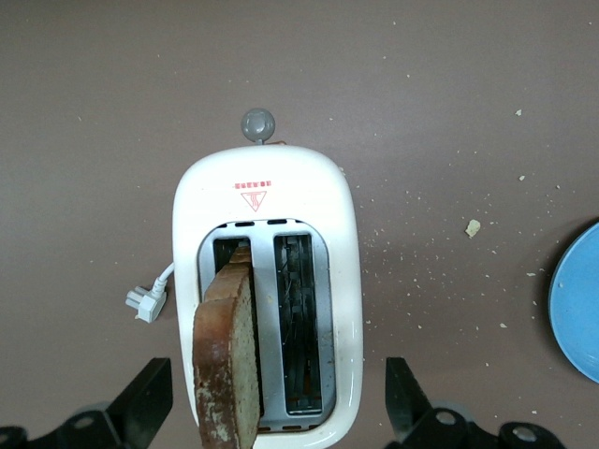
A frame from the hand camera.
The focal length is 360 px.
**Question:** Checking: how far is the brown toasted bread slice at column 228, row 354 from my camera right now? Report lengths in cm. Round it. Return JSON.
**Answer:** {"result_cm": 18}

**Question:** Looking at this photo, what's the depth of point column 497, row 76? Report lengths in cm. Round it. Return JSON.
**Answer:** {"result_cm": 38}

**Question:** Give me the depth of point column 222, row 292. Report lengths in cm. Round it. Return JSON.
**Answer:** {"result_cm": 21}

**Question:** Is point column 66, row 147 less than 20 cm out from the lens? Return JSON.
**Answer:** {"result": false}

**Question:** What distance is point column 555, row 280 from the camera at? Report lengths in cm. Round it. Return JSON.
**Answer:** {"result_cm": 38}

